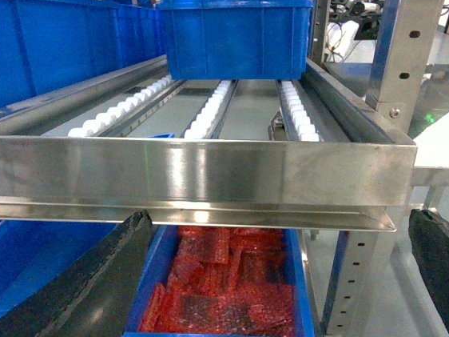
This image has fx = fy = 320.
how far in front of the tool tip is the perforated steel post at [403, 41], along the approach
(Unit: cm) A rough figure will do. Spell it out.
Thirty-three centimetres.
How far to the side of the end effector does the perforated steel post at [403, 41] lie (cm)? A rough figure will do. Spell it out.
Right eighteen centimetres.
